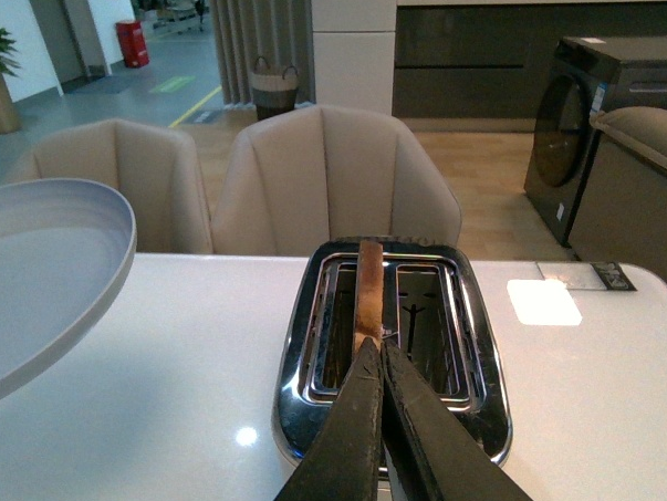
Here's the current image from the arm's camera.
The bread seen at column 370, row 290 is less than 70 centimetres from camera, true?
yes
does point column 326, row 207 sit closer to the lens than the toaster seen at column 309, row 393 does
no
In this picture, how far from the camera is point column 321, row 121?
90.7 centimetres
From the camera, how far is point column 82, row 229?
32.9 centimetres
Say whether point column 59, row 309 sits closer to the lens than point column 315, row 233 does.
yes
